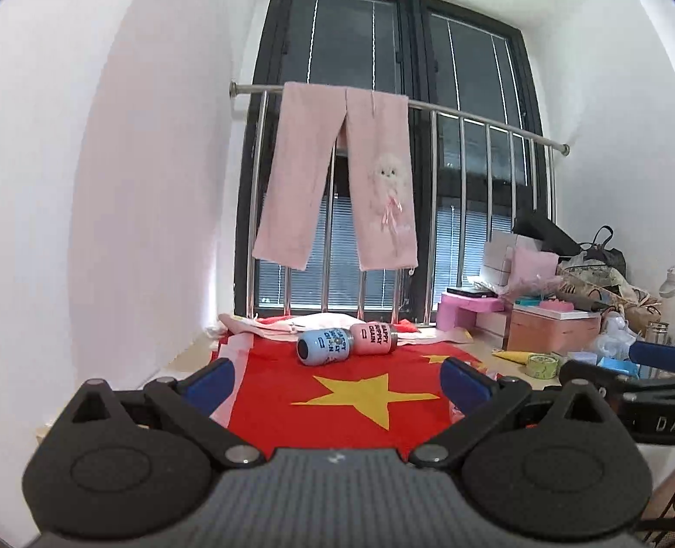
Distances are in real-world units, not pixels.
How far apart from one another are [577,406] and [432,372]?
2.080 ft

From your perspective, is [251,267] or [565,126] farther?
[565,126]

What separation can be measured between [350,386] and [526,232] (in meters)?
0.930

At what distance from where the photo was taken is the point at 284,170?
100.0cm

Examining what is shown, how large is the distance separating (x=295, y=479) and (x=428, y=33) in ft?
5.777

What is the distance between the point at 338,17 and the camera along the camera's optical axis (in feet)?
3.910

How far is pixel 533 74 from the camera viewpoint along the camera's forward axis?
1.328 m

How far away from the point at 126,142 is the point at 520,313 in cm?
96.3

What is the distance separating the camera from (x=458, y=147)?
4.057 feet

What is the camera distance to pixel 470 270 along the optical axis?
122.5 centimetres

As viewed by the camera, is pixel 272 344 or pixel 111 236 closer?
pixel 111 236

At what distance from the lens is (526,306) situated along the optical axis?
0.766 metres

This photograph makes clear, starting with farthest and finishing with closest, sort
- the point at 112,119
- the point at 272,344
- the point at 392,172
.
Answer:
the point at 392,172
the point at 272,344
the point at 112,119

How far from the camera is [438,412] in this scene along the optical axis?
471 millimetres

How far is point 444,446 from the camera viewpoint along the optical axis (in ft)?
0.200

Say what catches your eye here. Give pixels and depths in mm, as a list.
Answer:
- blue cup (325, 347): 682 mm
- pink cup (374, 339): 781 mm
- red flag cloth (340, 420): 443 mm

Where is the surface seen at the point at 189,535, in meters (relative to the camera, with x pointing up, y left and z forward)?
(-0.040, 0.023, 0.033)

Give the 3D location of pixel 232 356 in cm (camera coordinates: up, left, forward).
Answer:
(-18.1, 23.0, 66.4)
